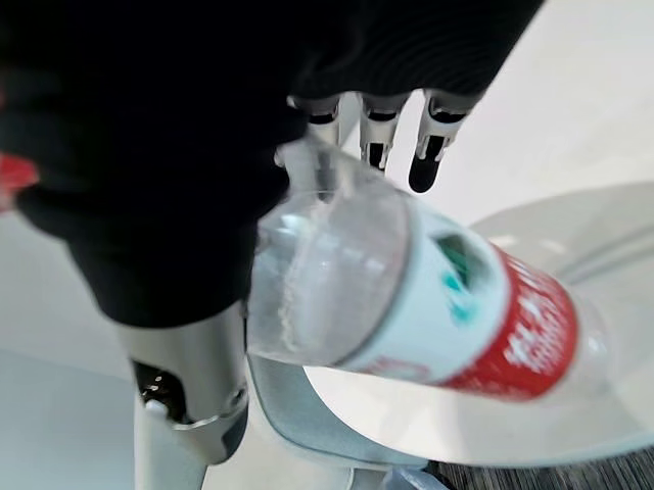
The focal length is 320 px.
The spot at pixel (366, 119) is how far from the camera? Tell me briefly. The camera sees the spot at pixel (366, 119) at a depth of 15.0 cm.
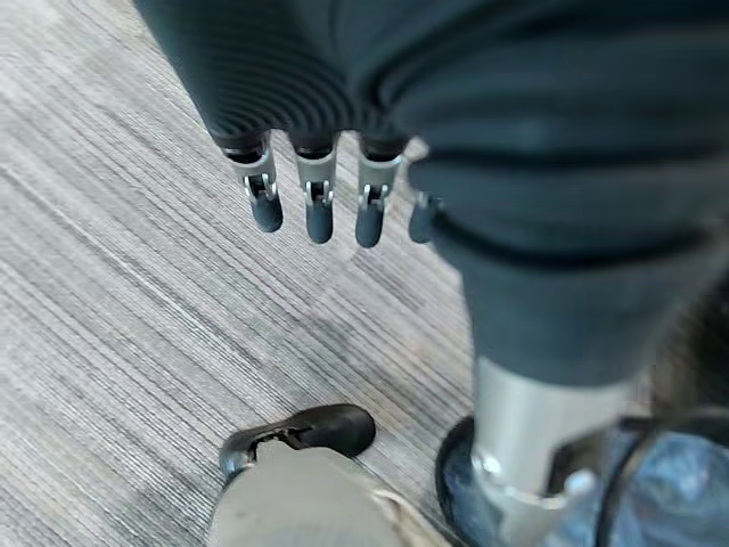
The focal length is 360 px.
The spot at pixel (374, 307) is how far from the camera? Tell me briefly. The camera sees the spot at pixel (374, 307) at a depth of 46.2 cm.
